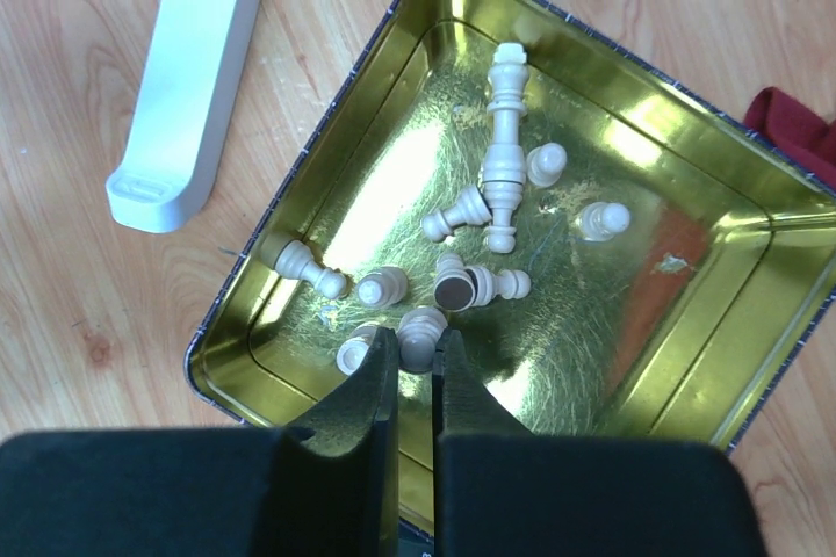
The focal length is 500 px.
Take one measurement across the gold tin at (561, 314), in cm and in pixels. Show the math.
Real size ≈ 17.1 cm
Edge pixels: (301, 154), (743, 426)
Apparent size = sqrt((743 - 301)^2 + (426 - 154)^2) = 519 px
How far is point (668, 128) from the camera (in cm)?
18.4
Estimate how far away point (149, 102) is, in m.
0.198
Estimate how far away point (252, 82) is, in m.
0.216
